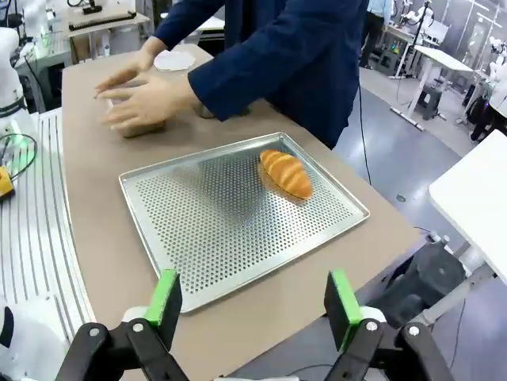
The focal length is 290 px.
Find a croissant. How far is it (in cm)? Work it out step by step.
Position in the image: (287, 171)
Edges: (276, 184), (299, 161)
Apparent span = sqrt((299 - 276)^2 + (184 - 161)^2) = 33 px
Real span ≈ 6.5 cm
Depth = focal length * real span / apparent span = 290 * 6.5 / 33 = 57.1 cm
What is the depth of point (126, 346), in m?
0.084
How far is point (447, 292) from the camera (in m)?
0.964
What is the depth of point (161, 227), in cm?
46.7
